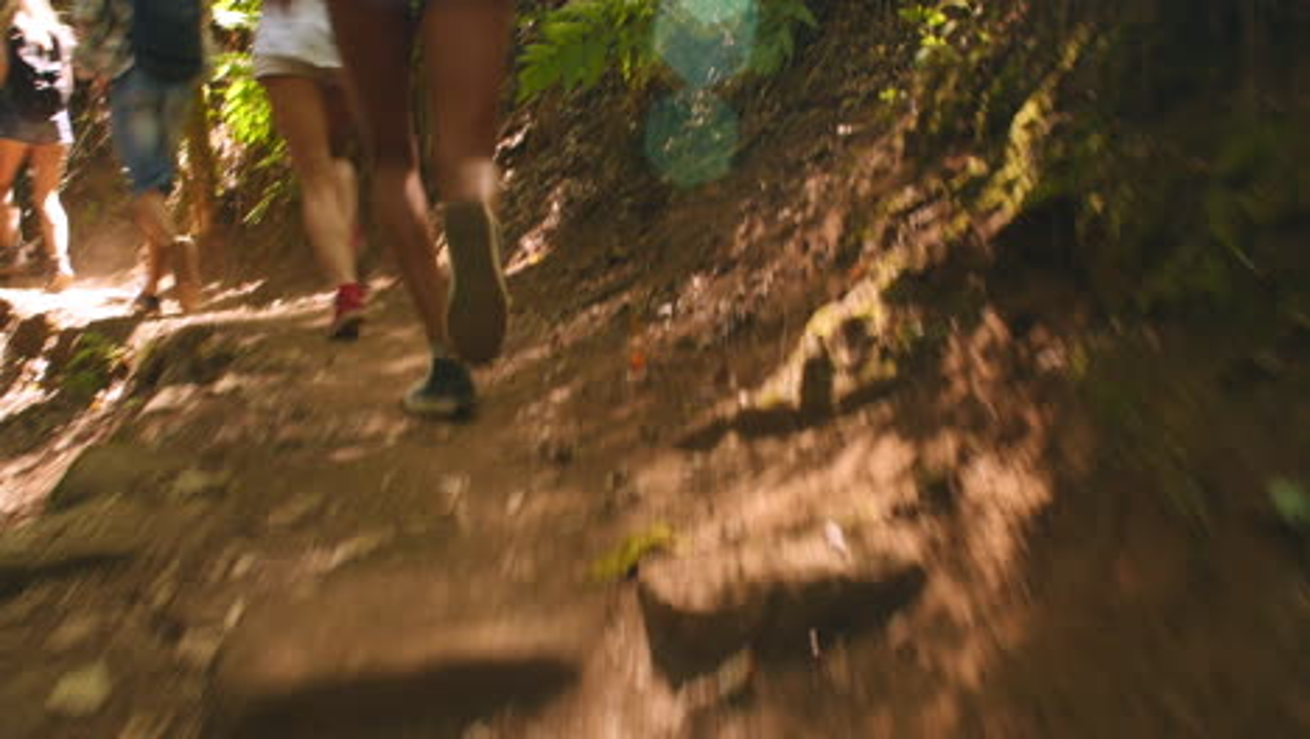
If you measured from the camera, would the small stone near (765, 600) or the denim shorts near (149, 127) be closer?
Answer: the small stone
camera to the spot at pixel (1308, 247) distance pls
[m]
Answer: approximately 1.148 m
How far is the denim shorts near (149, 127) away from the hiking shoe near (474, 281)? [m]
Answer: approximately 1.833 m
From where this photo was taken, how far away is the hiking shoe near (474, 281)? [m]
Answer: approximately 1.624 m
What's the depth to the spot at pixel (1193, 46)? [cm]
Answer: approximately 133.9 cm
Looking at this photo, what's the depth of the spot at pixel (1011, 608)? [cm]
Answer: approximately 114.3 cm
